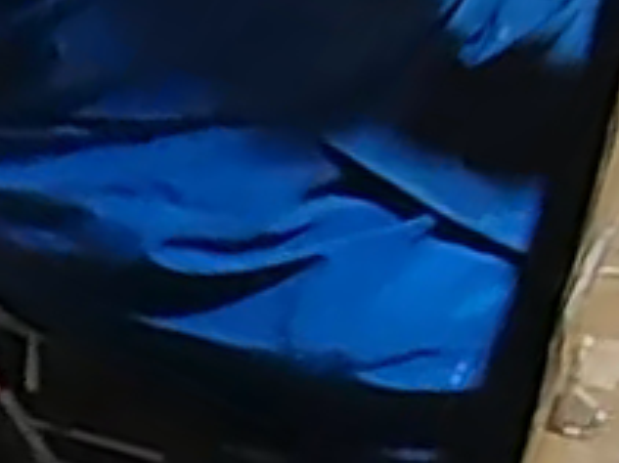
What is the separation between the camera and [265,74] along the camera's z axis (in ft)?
2.614

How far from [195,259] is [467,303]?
0.139 m

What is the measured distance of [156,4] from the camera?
2.528ft

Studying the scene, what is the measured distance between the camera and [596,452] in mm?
640

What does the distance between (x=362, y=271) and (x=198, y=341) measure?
0.088 m

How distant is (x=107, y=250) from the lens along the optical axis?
84.1 centimetres

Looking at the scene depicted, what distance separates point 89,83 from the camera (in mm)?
808

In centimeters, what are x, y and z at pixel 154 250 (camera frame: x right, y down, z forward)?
(-7.5, 0.9, 83.2)

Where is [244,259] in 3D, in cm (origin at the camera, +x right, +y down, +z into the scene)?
(-3.1, 1.3, 83.0)

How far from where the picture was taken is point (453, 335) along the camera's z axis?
0.856 metres

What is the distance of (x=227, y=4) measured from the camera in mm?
761

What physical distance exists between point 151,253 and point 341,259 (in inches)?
3.63

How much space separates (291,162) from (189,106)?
0.058 m

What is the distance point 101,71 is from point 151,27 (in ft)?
0.125

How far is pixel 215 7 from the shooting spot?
76.3 cm

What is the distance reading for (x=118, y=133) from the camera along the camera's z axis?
81.7 cm

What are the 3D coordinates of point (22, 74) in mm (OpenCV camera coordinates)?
(-136, -74, 816)

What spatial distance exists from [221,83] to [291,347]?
13.5 centimetres
